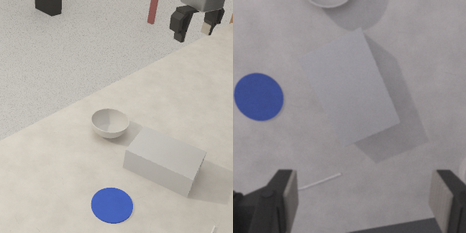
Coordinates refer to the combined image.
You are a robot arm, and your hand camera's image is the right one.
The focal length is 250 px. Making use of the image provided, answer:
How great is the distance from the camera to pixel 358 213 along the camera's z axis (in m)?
0.56

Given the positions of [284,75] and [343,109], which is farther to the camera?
[284,75]

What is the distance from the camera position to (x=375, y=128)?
0.43 m

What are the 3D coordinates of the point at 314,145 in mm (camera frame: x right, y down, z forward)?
(-74, 60, 511)

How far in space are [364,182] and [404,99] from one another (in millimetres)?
201

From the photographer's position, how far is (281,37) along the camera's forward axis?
0.45 meters

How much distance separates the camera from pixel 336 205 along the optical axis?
0.56 meters

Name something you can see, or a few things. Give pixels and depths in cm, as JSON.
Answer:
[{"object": "coaster", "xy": [258, 96], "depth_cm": 47.3}]

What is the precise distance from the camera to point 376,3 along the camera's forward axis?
432 millimetres

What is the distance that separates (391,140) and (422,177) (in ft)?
0.37

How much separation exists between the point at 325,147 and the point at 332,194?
116 millimetres

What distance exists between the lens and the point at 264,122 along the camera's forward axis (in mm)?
494

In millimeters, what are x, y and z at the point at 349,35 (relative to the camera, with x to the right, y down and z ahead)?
(-1, -127, 385)

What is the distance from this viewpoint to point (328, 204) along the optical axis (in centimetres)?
55.6

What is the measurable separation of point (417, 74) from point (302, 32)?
0.749ft

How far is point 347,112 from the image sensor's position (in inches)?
16.68
